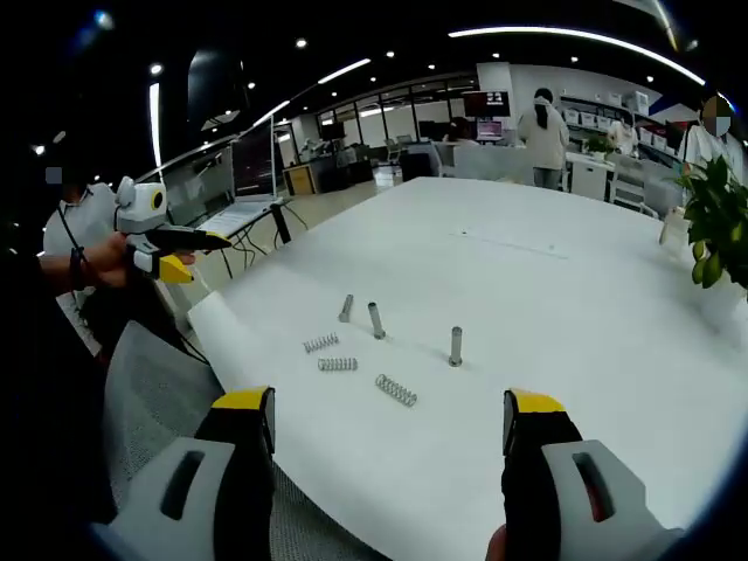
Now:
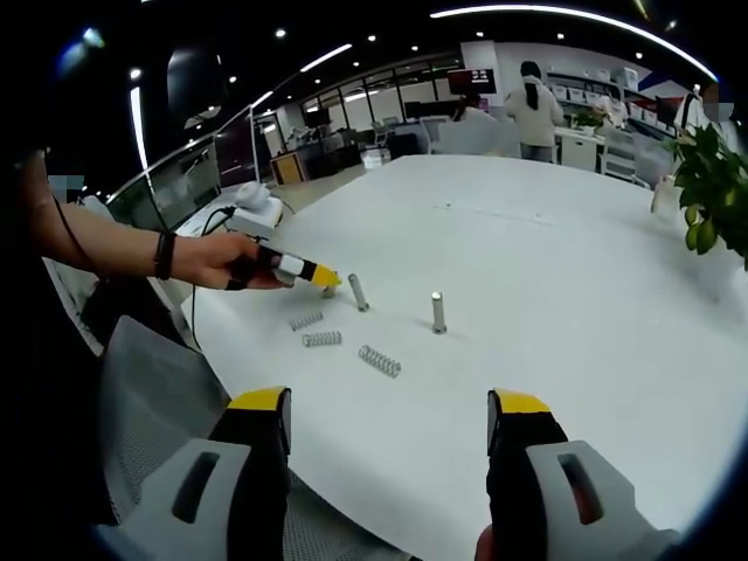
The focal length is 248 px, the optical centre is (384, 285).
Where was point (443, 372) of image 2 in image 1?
[458, 404]
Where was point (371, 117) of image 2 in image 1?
[385, 134]
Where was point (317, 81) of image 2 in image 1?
[334, 94]
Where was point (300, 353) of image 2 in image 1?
[315, 377]
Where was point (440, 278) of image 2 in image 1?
[456, 309]
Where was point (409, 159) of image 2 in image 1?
[423, 181]
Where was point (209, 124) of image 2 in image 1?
[225, 128]
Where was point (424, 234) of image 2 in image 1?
[441, 262]
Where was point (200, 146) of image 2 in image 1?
[214, 149]
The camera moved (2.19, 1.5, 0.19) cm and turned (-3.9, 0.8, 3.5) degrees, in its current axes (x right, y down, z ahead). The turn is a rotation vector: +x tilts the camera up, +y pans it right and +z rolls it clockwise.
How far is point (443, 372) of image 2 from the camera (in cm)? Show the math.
Same point in image 1: (458, 404)
Lens distortion: too large to triangulate
Depth ≈ 24.7 cm
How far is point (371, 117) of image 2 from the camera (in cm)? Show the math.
Same point in image 1: (385, 134)
Lens distortion: too large to triangulate
Depth ≈ 487.2 cm
